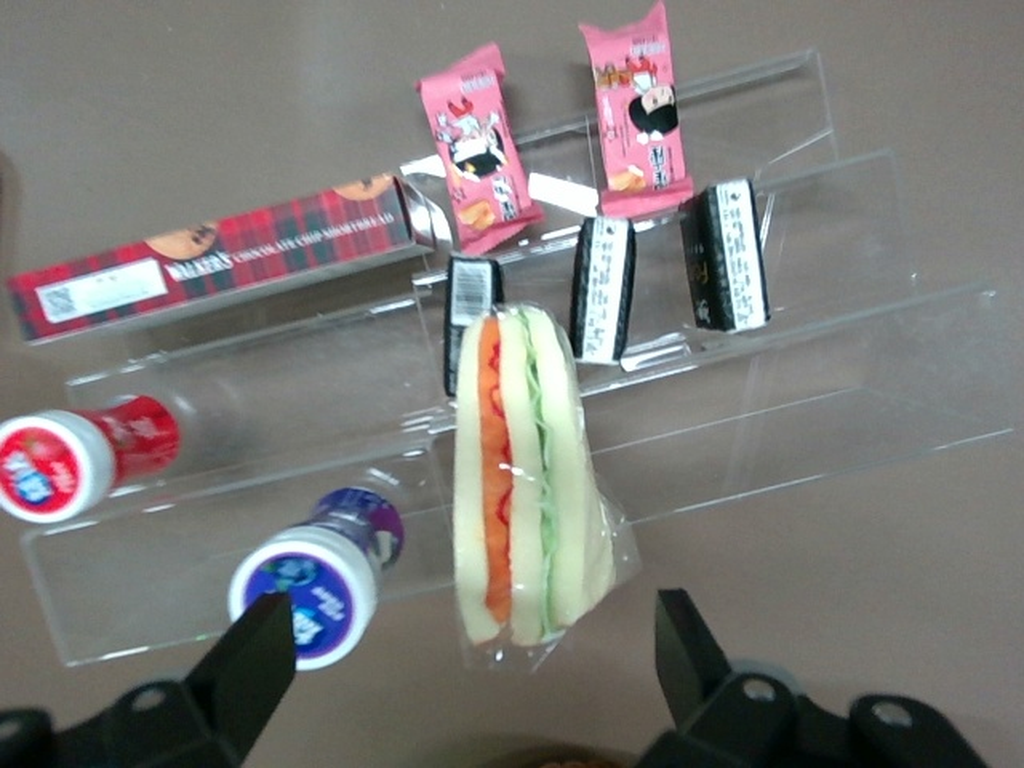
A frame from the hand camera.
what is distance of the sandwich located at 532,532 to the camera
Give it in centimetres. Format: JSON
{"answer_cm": 23.3}

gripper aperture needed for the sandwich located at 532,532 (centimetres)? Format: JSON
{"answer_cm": 5.5}

